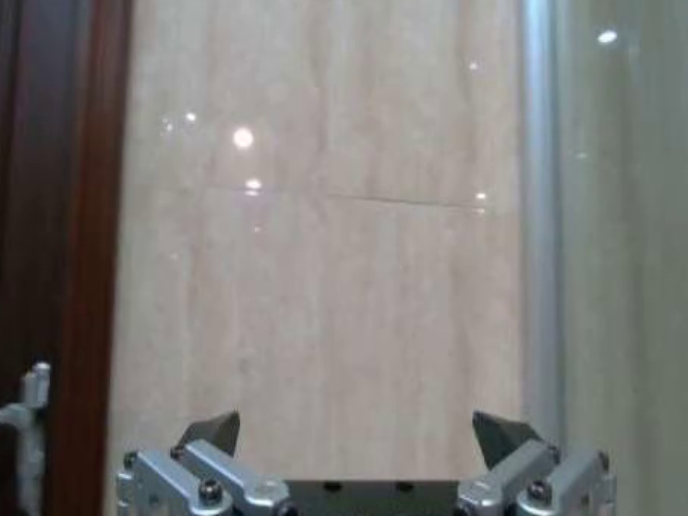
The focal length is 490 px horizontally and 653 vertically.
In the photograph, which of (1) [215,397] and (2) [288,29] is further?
(2) [288,29]

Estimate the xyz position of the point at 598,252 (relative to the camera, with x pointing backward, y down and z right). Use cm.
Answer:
(-65.7, -0.6, 33.7)

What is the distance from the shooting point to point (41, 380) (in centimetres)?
64.2

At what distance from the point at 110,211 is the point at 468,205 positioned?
0.45 m

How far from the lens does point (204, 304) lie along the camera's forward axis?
593 millimetres

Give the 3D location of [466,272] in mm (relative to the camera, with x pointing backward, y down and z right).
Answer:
(-647, 14, 160)

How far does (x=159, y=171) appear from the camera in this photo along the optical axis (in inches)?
23.66

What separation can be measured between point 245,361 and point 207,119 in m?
0.23

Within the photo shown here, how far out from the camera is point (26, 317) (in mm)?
651

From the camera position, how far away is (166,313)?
0.59m

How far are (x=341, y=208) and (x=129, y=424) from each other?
12.71 inches

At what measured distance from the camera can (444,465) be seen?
0.62 metres

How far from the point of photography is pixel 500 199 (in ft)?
2.18

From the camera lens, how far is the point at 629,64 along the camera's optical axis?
693 millimetres

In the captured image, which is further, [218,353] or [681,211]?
[681,211]

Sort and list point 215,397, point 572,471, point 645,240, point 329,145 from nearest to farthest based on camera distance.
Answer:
point 572,471 < point 215,397 < point 329,145 < point 645,240

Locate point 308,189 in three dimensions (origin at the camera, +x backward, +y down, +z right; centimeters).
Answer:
(-62.5, -6.6, -4.6)

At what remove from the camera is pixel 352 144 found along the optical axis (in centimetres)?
63.9

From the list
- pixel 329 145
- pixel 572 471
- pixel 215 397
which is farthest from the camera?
pixel 329 145

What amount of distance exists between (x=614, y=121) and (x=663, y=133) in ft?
0.27

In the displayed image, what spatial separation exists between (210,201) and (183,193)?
0.111ft

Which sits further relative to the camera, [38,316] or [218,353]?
[38,316]

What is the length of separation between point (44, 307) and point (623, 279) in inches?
31.21
